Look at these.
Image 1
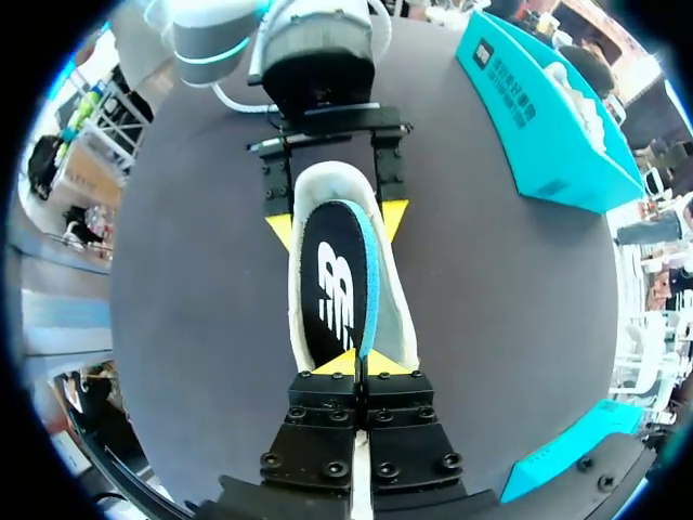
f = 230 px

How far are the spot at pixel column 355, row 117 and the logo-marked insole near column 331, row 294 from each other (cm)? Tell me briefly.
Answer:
Just about 12.7 centimeters.
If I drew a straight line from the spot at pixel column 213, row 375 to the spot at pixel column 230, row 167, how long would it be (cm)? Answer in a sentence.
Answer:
My estimate is 25.0 centimeters.
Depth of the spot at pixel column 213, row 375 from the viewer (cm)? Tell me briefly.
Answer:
Estimated at 19.6 centimeters.
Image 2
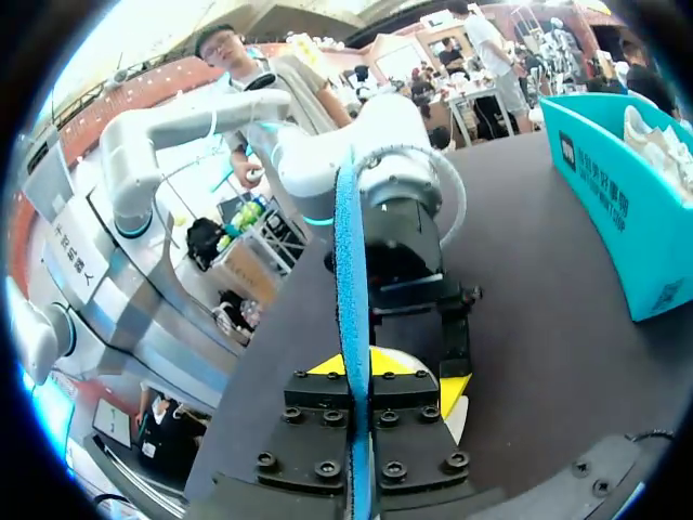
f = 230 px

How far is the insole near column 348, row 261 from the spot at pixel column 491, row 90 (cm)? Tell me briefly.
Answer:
Around 241.3 centimeters.
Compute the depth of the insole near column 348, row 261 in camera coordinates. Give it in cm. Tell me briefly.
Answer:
Looks like 7.5 centimeters.
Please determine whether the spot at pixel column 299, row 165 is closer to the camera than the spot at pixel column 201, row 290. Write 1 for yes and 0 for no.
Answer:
1
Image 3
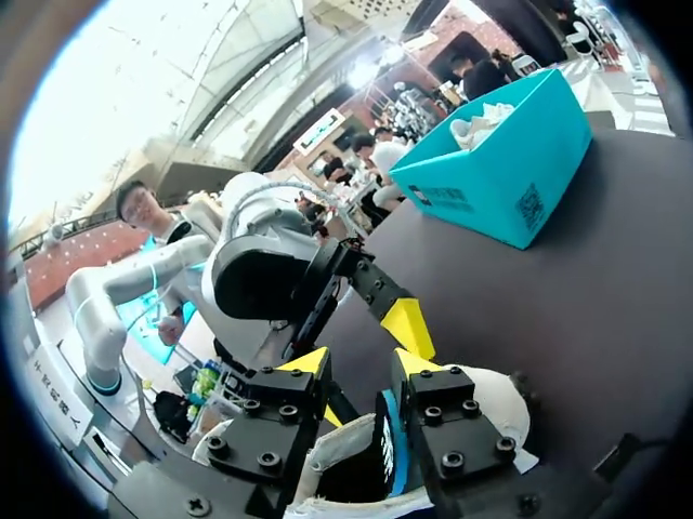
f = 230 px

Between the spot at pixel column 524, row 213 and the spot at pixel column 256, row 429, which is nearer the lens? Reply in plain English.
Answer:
The spot at pixel column 256, row 429, by the look of it.
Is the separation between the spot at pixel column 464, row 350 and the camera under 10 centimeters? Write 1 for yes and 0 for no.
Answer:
0
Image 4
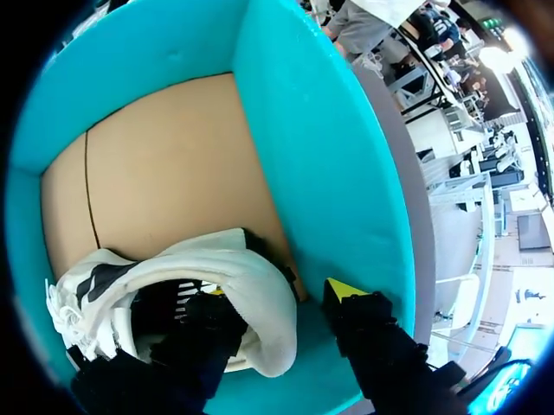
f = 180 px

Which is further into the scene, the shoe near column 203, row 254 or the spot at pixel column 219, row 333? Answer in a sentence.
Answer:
The shoe near column 203, row 254 sits farther back.
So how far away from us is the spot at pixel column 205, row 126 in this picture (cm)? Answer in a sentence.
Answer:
Its depth is about 15.9 centimeters.
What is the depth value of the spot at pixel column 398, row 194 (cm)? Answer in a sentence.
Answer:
The depth is 6.1 centimeters.
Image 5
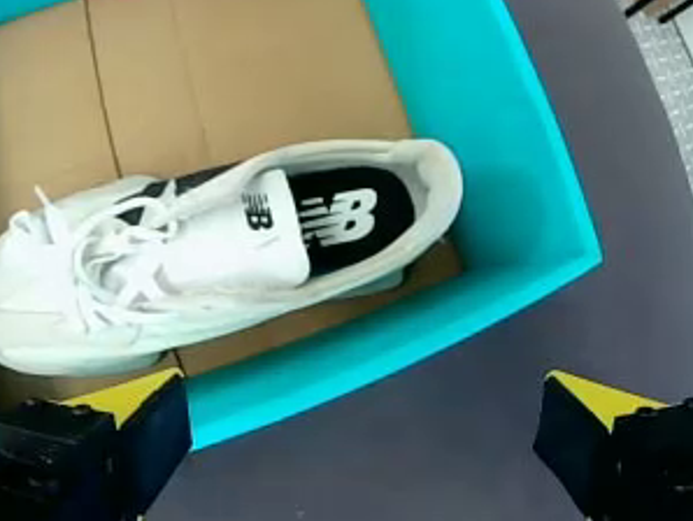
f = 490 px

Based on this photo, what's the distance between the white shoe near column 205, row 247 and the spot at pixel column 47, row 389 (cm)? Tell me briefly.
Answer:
~17.4 centimeters
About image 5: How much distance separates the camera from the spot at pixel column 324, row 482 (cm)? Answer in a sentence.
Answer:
That's 32.1 centimeters.
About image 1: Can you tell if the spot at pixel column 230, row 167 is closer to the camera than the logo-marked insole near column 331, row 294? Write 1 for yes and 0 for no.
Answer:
0
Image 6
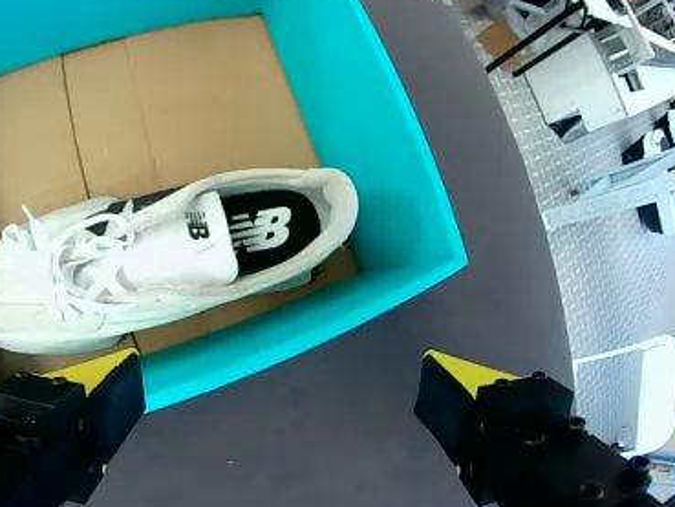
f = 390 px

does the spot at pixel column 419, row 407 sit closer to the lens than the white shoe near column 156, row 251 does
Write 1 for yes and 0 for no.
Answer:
1
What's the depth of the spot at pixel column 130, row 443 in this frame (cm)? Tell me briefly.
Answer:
Approximately 26.4 centimeters.
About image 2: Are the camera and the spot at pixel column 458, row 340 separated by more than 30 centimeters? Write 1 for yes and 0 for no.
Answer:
0
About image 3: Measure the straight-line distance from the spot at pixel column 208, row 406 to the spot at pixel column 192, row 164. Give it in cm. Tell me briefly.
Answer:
Best guess: 539.1 centimeters.
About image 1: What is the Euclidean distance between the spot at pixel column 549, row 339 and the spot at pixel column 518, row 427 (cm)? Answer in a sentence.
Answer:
I'd say 13.3 centimeters.
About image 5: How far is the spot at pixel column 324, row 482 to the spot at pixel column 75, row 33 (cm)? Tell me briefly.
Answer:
Somewhere around 36.5 centimeters.
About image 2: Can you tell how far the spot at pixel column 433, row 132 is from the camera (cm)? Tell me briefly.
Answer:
198.3 centimeters.
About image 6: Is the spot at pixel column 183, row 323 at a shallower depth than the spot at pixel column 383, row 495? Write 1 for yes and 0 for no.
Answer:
1
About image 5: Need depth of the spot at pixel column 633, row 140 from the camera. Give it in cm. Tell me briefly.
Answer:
Maybe 42.1 centimeters.
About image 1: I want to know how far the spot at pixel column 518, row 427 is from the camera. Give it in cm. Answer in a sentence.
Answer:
Its depth is about 20.2 centimeters.
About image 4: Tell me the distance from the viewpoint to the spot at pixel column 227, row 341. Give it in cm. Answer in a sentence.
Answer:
It's about 6.3 centimeters away.
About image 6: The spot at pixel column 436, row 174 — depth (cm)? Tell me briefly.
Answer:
Depth: 24.2 centimeters.
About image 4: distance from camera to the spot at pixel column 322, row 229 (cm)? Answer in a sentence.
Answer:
Its depth is about 11.6 centimeters.
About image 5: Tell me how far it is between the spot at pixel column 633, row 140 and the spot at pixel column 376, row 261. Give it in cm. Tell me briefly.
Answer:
Around 34.5 centimeters, point to point.
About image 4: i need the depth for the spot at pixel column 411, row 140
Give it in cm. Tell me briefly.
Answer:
Roughly 29.6 centimeters.
